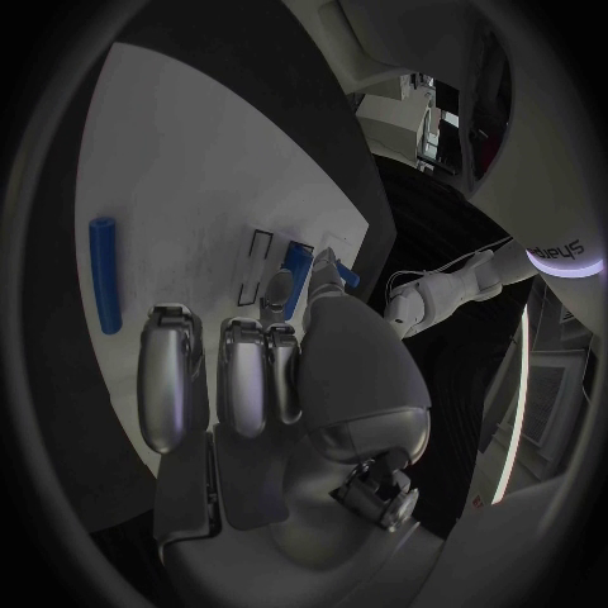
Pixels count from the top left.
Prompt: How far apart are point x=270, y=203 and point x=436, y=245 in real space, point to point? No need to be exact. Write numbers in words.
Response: one thousand four hundred forty-eight millimetres

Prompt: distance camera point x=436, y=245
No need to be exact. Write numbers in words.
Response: one thousand forty-six millimetres

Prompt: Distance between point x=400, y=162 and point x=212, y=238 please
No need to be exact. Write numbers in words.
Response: one thousand six hundred fifty-two millimetres

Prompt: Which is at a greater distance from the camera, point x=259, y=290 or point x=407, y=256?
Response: point x=407, y=256

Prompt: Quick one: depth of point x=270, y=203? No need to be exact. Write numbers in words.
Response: one hundred thirty-three millimetres

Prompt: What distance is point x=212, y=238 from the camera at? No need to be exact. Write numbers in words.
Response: one hundred seven millimetres

